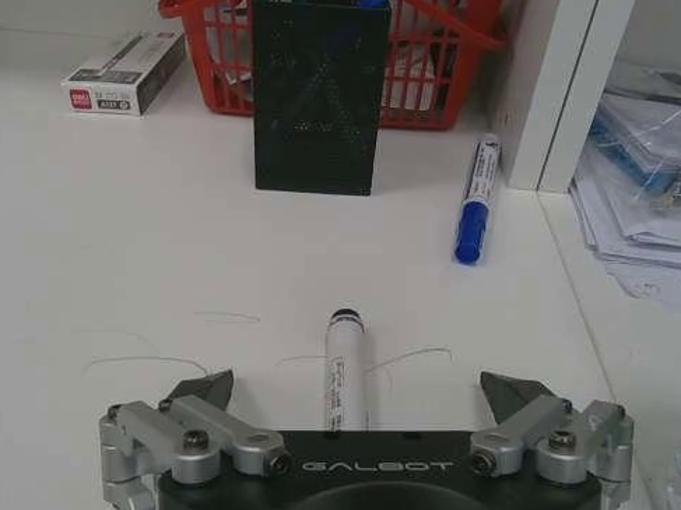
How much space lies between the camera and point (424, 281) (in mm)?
264

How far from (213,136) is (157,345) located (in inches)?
7.42

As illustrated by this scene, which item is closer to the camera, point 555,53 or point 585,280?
point 585,280

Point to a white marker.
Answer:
(347, 369)

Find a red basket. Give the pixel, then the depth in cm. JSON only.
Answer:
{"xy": [450, 3], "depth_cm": 36.9}

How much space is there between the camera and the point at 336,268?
266mm

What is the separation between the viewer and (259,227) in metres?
0.289

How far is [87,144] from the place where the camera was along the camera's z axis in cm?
34.9

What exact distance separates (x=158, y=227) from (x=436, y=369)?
15.9 centimetres

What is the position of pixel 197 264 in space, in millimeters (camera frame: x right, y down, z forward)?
(-68, 5, 261)

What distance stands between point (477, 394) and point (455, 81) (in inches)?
10.21

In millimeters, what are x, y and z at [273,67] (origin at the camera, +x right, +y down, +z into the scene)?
(-37, -104, 303)

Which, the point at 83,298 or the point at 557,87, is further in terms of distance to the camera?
the point at 557,87

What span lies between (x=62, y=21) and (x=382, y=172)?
0.426 meters

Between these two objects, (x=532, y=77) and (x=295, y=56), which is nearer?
(x=295, y=56)

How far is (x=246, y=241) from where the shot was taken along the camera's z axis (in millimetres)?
278

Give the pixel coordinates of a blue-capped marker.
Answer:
[476, 199]

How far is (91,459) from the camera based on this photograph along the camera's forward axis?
0.598 feet

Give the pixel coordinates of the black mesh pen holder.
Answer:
(315,87)

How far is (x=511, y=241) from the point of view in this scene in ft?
0.966

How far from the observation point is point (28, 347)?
0.217m
